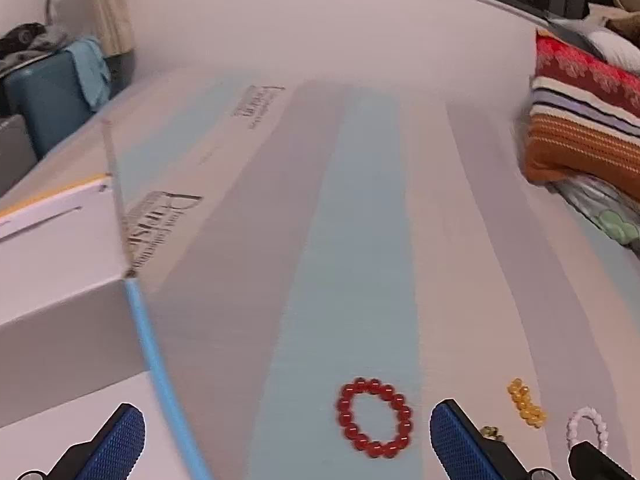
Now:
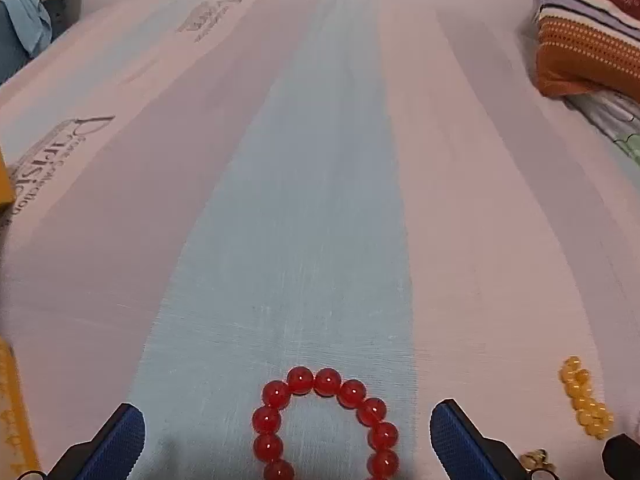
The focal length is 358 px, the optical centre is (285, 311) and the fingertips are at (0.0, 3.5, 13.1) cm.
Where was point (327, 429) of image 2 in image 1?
[375, 410]
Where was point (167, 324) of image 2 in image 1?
[282, 352]
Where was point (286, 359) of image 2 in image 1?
[351, 372]
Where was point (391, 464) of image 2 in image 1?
[408, 427]
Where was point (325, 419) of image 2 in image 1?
[373, 407]
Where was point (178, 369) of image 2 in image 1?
[291, 378]
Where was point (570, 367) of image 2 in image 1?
[515, 385]
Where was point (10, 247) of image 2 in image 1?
[144, 291]
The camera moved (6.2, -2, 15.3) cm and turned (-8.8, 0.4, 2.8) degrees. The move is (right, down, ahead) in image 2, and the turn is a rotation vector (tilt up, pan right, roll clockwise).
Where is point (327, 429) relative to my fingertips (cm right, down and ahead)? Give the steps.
Same point in image 1: (375, 410)
Lens distortion: small
Without the rotation = (375, 410) rotated by (8.8, -0.4, -2.8) degrees = (373, 348)
Shift in y = 348 - 429 = -81 px
Pixels from centre = 348 - 311 = 37 px
Depth = (focal length * move down - pixels from centre * move ahead) / shift = (358 * (-2) - 37 * 15.3) / (-81) = (-716 - 566.1) / (-81) = -1282.1 / (-81) = 15.8 cm
Right of the camera: about 1.9 cm
Down from the camera: about 5.4 cm
From the fingertips = (right, down, depth) - fingertips = (1.9, 5.4, 15.8) - (0.0, 3.5, 13.1) = (1.9, 1.9, 2.7) cm
Between the fingers? no
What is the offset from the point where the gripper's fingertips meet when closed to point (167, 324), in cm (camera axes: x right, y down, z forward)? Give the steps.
Same point in image 1: (282, 352)
Lens distortion: small
Without the rotation = (282, 352) rotated by (8.8, -0.4, -2.8) degrees = (280, 297)
Shift in x = 280 - 167 = 113 px
Pixels from centre = 280 - 285 = -5 px
Depth = (focal length * move right - pixels from centre * move ahead) / shift = (358 * 6.2 - (-5) * 15.3) / 113 = (2219.6 - (-76.5)) / 113 = 2296.1 / 113 = 20.3 cm
Right of the camera: about -7.0 cm
Down from the camera: about 0.8 cm
From the fingertips = (right, down, depth) - fingertips = (-7.0, 0.8, 20.3) - (0.0, 3.5, 13.1) = (-7.0, -2.7, 7.2) cm
Between the fingers? no
